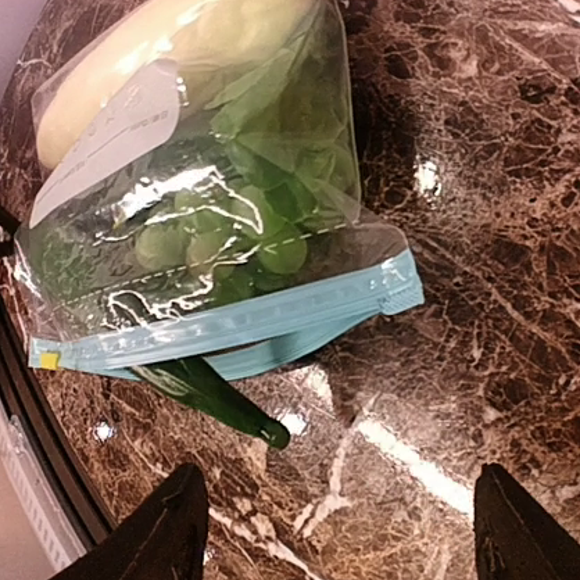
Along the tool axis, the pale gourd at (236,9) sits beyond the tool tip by 11.3 centimeters.
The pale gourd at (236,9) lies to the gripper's left.
